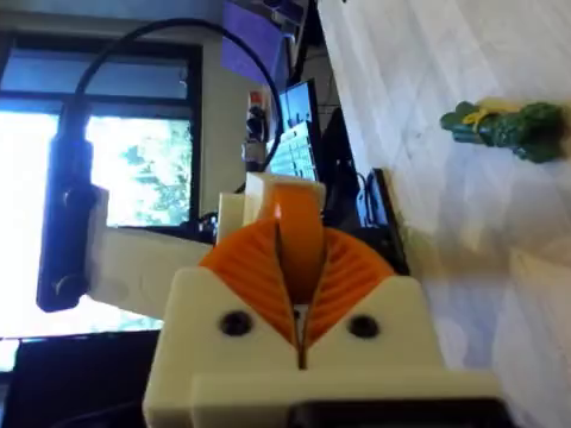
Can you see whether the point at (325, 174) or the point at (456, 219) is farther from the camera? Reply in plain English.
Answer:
The point at (325, 174) is more distant.
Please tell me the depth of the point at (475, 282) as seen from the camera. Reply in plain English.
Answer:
Roughly 12.8 in from the viewpoint.
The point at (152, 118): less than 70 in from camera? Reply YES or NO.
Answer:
NO
